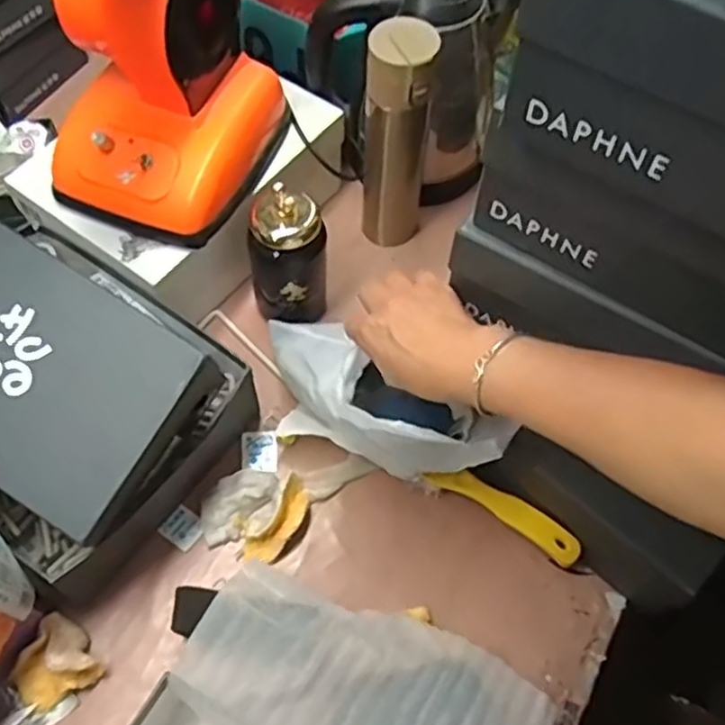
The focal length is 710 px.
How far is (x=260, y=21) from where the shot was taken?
0.852 metres

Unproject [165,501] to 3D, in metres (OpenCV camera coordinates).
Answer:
(-0.187, 0.131, 0.652)

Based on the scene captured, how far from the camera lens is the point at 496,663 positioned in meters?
0.558

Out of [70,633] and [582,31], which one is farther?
[70,633]

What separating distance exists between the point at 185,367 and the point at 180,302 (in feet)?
0.781

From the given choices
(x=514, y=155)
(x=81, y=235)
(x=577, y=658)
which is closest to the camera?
(x=514, y=155)

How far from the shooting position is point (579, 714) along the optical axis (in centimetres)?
59.1

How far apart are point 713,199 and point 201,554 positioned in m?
0.505

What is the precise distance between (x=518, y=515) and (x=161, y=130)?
0.483 meters

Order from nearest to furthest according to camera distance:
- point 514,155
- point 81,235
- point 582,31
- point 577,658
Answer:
point 582,31, point 514,155, point 577,658, point 81,235

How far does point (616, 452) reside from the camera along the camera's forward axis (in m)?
0.404

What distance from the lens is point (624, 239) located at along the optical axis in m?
0.418

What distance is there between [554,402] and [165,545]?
404 mm

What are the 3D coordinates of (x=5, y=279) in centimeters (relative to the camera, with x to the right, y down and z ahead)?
(-29.3, -6.8, 57.4)

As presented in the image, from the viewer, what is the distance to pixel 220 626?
0.527m

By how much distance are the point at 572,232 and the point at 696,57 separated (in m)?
0.143

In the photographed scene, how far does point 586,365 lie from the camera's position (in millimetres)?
430

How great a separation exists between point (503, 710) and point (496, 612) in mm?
105

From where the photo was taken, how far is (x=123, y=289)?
719 mm

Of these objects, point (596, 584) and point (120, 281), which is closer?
point (596, 584)

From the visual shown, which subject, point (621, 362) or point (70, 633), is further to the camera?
point (70, 633)

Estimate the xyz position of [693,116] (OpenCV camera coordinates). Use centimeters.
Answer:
(14.0, -10.3, 32.7)

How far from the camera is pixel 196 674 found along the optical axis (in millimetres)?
521
